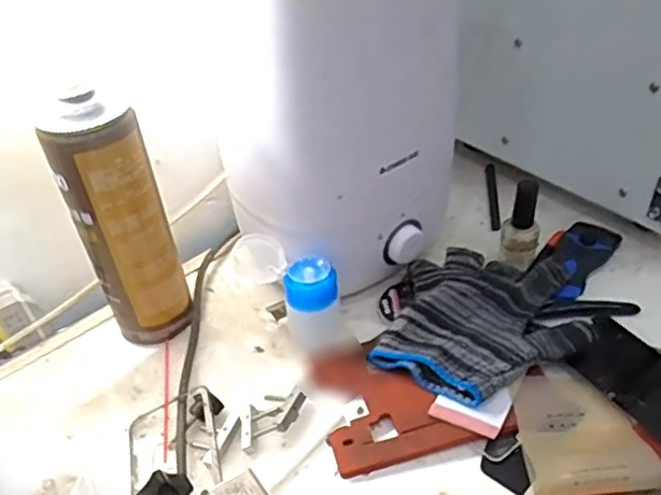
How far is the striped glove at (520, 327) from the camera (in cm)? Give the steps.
Edges: (396, 315), (637, 314)
Physical size ≈ 18.9 cm
Size in the image = √((637 − 396)² + (315 − 314)²) = 241 px
Focal length ≈ 660 px
Distance = focal length × physical size ÷ size in the image = 660 × 18.9 ÷ 241 = 51.8 cm
